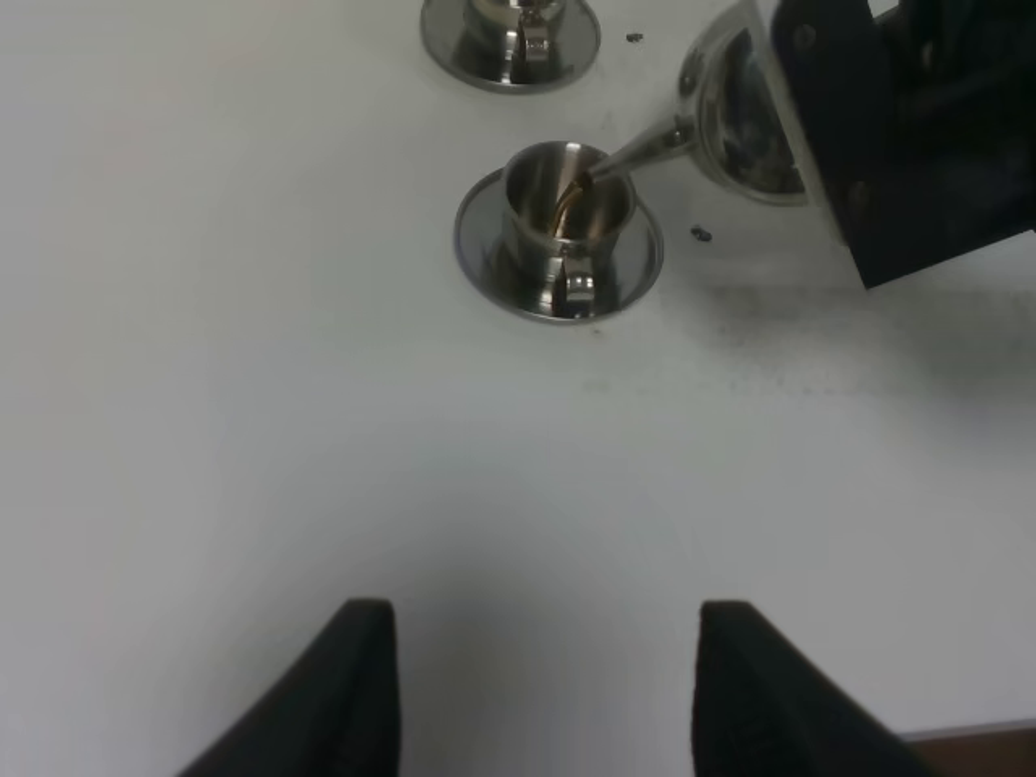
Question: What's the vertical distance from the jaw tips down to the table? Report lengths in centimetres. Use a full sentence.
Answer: The tool tip's height over the table is 22.2 cm.

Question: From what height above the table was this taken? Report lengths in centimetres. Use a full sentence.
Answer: The camera is 34.2 cm above the table.

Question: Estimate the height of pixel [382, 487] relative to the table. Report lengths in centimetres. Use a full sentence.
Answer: Relative to the table, the height of pixel [382, 487] is 0.0 cm.

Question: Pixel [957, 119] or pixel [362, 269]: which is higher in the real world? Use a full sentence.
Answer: Of pixel [957, 119] and pixel [362, 269], pixel [957, 119] is higher.

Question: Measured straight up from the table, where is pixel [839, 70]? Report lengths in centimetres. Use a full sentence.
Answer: Relative to the table, the height of pixel [839, 70] is 18.1 cm.

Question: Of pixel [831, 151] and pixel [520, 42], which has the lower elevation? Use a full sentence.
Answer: The one that's lower is pixel [520, 42].

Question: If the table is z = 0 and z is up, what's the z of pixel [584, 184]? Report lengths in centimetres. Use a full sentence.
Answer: Pixel [584, 184] is 3.3 cm above the table.

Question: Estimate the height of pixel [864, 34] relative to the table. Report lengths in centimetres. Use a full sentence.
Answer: Relative to the table, the height of pixel [864, 34] is 19.0 cm.

